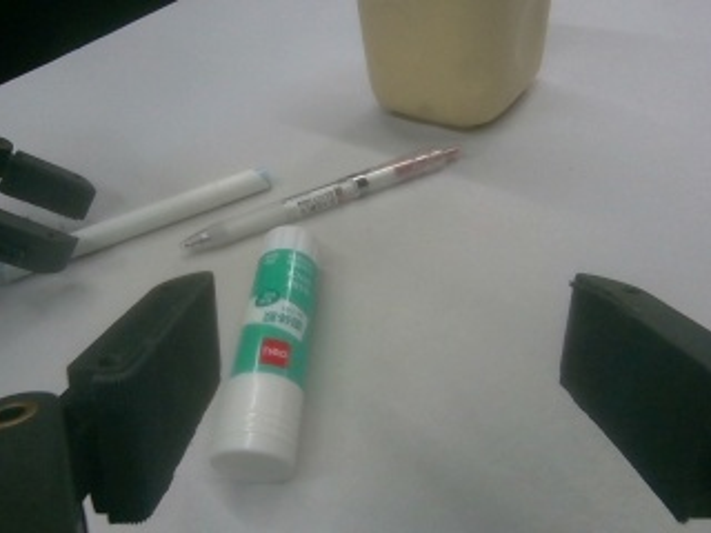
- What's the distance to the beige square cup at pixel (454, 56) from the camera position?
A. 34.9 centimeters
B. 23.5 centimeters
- B
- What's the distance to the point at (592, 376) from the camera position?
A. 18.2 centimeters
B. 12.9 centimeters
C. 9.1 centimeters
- C
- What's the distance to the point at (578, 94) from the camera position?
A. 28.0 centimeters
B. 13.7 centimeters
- A
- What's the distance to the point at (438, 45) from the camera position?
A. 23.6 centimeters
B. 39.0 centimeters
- A
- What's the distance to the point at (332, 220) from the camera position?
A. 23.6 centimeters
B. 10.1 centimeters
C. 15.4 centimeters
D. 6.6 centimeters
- A
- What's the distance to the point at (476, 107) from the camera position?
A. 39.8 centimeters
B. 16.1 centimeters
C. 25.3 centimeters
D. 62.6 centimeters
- C
